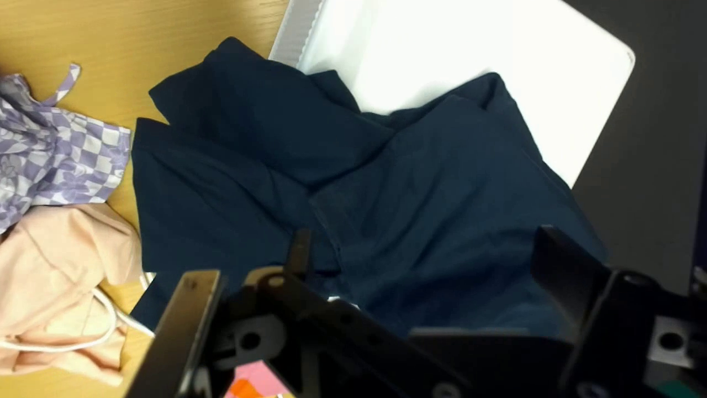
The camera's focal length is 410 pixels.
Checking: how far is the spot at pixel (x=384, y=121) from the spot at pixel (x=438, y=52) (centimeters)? 6.7 centimeters
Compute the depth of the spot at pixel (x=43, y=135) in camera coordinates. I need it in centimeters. 35.9 centimeters
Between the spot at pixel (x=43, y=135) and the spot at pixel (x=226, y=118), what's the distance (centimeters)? 20.1 centimeters
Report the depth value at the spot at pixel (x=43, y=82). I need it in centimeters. 36.9 centimeters
